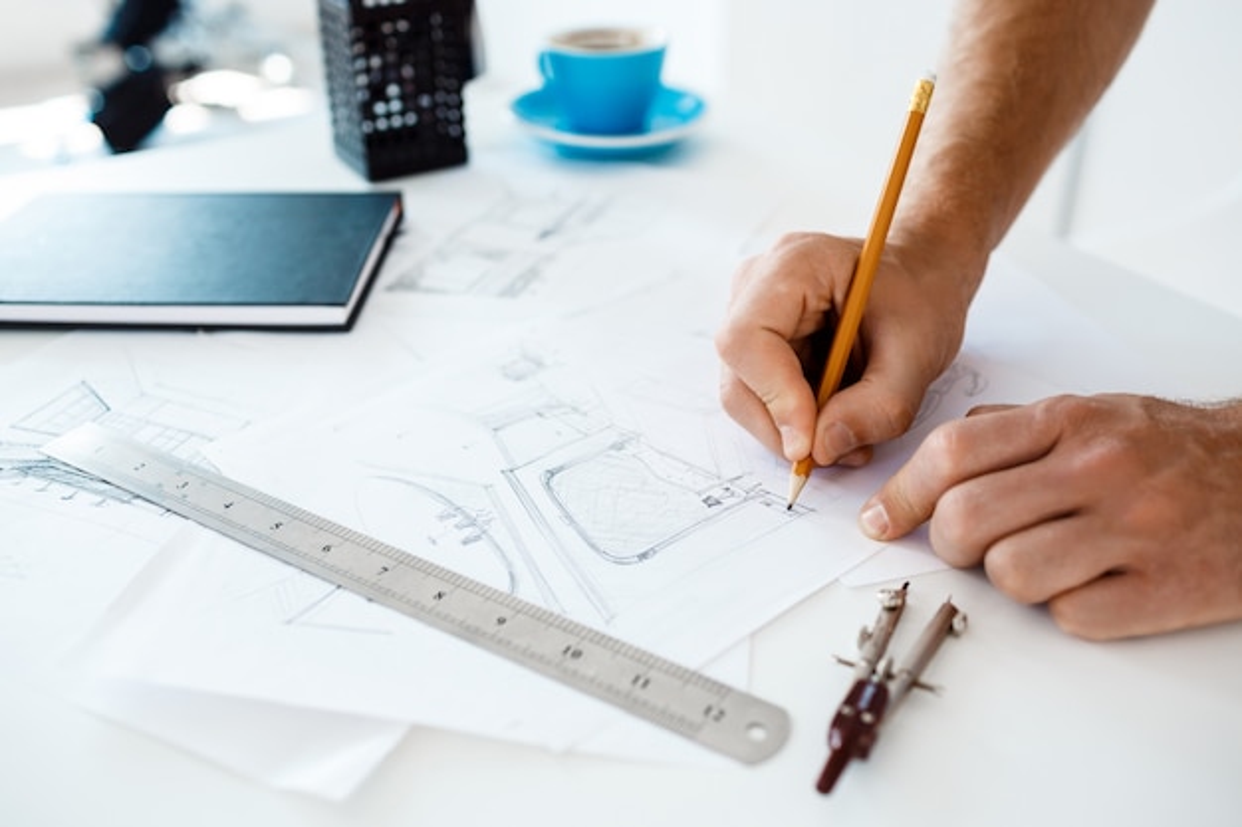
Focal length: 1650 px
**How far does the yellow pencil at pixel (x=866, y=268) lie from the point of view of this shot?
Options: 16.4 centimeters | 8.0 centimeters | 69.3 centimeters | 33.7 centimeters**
69.3 centimeters

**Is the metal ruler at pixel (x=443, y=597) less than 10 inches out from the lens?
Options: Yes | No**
No

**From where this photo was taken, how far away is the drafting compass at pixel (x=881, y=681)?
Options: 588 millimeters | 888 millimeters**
588 millimeters

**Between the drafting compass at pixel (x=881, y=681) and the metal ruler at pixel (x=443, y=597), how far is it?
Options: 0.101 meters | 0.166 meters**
0.166 meters

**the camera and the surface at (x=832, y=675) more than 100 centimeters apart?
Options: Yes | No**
No

